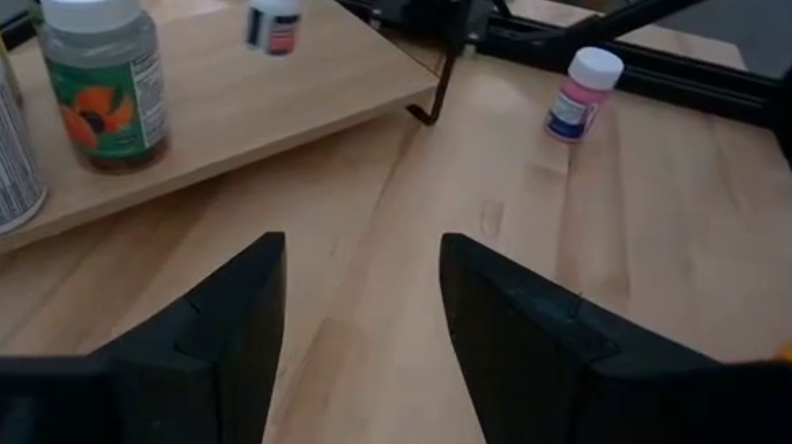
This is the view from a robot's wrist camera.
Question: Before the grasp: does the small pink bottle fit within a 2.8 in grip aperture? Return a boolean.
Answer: True

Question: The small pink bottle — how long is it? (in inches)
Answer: Approx. 3.3 in

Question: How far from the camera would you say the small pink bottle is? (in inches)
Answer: Approx. 16.9 in

